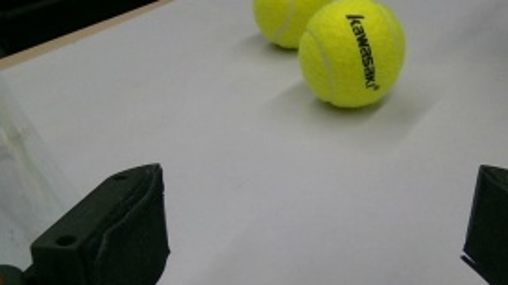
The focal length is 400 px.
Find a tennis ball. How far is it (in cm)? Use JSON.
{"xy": [351, 50], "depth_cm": 22.8}
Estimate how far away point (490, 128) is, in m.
0.245
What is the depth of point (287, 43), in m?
0.334
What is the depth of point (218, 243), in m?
0.188
